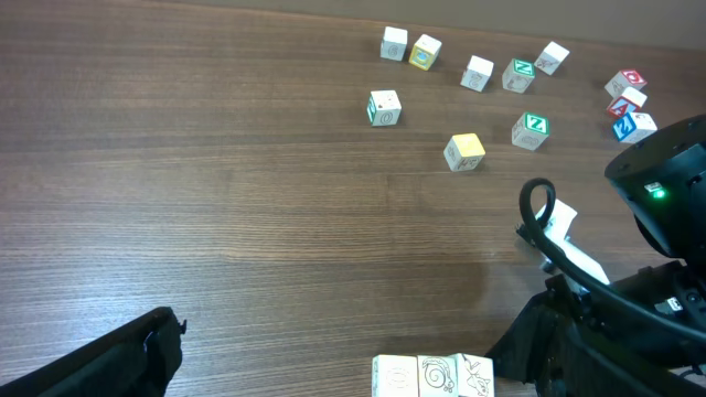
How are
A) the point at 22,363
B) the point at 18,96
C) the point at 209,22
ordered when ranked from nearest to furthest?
the point at 22,363 → the point at 18,96 → the point at 209,22

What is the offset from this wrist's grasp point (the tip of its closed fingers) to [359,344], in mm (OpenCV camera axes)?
(5, 89, 208)

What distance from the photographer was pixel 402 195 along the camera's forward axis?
1.263ft

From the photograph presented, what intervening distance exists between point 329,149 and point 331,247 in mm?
118

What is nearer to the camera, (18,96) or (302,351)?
(302,351)

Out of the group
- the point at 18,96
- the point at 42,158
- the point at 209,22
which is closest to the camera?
the point at 42,158

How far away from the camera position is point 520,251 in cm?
37.1

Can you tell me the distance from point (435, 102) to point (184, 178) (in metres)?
0.313

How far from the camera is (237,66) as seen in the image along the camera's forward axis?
1.465 feet

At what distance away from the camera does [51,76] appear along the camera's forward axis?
0.398 meters

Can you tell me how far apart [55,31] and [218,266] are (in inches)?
14.91

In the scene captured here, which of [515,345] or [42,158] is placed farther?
[42,158]

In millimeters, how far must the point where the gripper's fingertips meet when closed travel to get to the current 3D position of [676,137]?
206

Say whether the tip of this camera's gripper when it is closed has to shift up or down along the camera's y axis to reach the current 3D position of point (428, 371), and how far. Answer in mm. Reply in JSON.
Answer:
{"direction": "down", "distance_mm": 97}

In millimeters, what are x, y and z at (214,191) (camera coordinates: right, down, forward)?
(-139, -8, 355)

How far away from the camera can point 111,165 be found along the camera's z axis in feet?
1.158

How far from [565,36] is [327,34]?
0.399 metres

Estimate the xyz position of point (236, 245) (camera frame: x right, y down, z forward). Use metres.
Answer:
(-0.109, 0.042, 0.331)

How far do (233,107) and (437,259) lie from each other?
0.283 meters

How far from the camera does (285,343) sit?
0.295m

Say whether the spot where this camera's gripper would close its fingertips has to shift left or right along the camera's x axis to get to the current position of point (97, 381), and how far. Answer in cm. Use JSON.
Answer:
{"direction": "left", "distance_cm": 4.7}

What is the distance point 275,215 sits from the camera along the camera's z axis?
352 millimetres

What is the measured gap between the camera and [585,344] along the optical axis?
73 mm

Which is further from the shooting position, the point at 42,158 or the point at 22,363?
the point at 42,158

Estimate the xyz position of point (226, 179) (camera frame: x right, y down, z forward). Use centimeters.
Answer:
(-13.0, -2.1, 36.4)

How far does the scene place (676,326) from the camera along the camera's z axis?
0.193 m

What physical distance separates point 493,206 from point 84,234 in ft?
1.321
